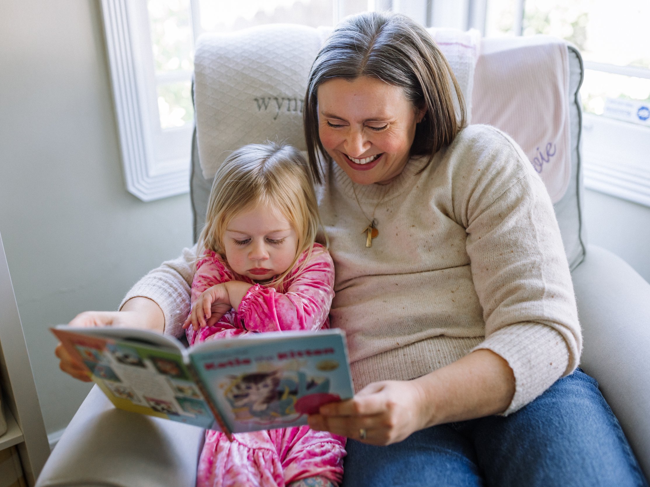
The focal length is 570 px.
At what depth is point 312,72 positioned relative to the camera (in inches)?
44.8

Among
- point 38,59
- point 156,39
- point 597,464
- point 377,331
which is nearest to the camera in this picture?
point 597,464

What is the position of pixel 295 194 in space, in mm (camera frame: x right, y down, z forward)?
(-59, -95, 1121)

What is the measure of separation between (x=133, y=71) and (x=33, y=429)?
2.96 feet

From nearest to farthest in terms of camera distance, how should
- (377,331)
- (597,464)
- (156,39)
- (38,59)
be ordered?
(597,464)
(377,331)
(38,59)
(156,39)

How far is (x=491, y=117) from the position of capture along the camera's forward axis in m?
1.37

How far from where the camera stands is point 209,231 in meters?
1.14

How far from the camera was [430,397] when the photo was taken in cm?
85

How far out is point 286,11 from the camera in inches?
71.0

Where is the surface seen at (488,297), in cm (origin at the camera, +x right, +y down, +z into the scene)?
(29, 10, 101)

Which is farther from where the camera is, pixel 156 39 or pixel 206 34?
pixel 156 39

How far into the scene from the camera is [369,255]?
117 cm

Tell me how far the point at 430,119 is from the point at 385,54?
0.52ft

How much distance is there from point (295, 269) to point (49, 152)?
2.53 feet

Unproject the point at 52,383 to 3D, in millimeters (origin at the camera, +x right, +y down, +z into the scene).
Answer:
(-793, 409, 1650)

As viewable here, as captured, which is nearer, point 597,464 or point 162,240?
point 597,464

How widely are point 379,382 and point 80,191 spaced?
1.06 m

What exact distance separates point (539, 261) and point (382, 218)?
33cm

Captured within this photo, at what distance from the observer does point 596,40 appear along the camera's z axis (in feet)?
5.62

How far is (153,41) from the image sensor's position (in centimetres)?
159

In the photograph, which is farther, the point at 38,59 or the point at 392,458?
the point at 38,59

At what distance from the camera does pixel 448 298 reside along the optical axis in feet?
3.51

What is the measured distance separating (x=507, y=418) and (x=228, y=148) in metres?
0.81
